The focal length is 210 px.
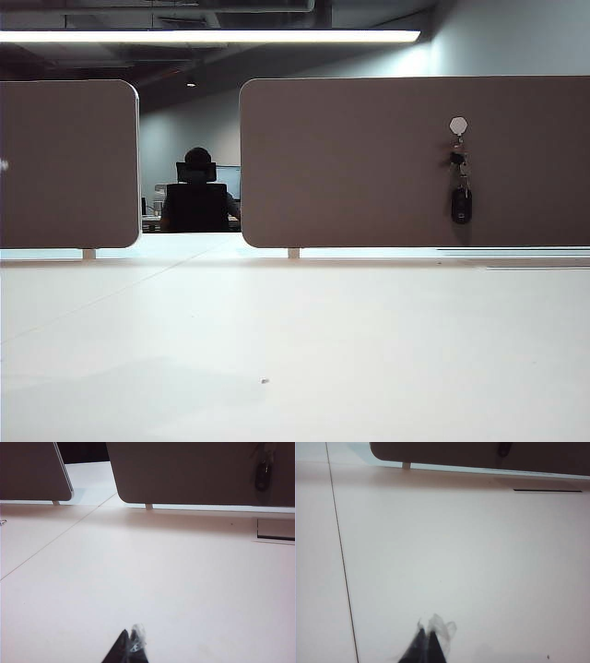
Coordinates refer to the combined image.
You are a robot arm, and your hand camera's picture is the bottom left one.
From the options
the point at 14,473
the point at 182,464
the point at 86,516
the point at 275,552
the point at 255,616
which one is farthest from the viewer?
the point at 14,473

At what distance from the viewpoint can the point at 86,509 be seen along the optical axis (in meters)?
0.754

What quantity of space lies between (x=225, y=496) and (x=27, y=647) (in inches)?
21.44

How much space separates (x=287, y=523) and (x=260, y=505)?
0.079 m

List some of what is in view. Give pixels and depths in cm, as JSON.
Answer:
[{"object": "fob", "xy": [262, 475], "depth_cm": 49.5}]

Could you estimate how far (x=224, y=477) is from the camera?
1.757 feet

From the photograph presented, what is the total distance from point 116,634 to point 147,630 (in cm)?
4.7

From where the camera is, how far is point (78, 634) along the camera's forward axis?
0.323 m

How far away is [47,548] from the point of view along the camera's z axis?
56.1 centimetres

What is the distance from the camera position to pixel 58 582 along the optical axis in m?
0.437

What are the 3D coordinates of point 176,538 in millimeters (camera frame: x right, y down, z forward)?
(66, -33, 516)

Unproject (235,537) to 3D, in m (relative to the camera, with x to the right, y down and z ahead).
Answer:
(0.196, -0.033, 0.483)

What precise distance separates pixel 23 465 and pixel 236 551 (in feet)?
2.554

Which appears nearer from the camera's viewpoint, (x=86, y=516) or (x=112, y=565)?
(x=112, y=565)

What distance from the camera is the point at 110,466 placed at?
129.7 cm

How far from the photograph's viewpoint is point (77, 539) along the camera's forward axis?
0.581 m

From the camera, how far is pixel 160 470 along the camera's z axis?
58.6cm

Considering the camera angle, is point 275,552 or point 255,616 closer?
point 255,616
